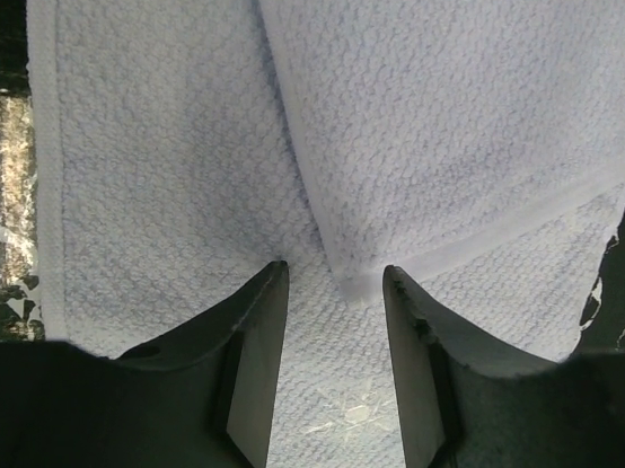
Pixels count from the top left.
the towel at (471,90) lateral side relative to the gripper: Right.
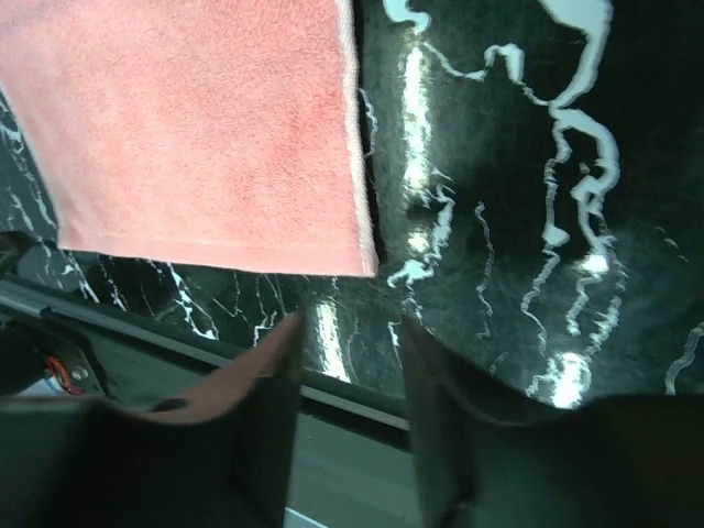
the pink terry towel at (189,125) lateral side relative to the gripper: Left.
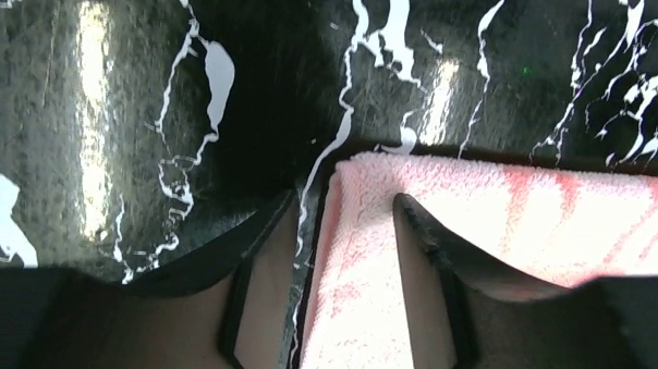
the pink towel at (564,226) lateral side relative to the gripper: Right.
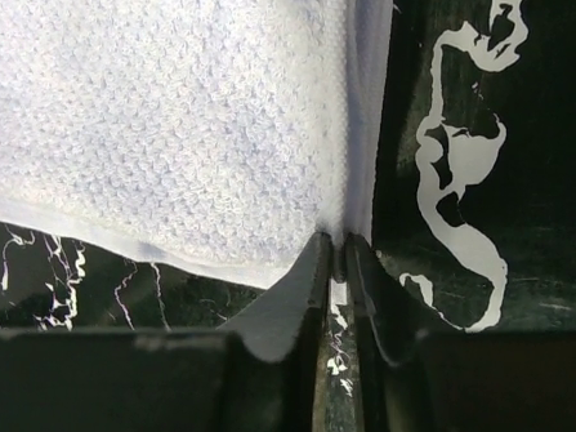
the towel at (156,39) lateral side relative to the gripper: Left.
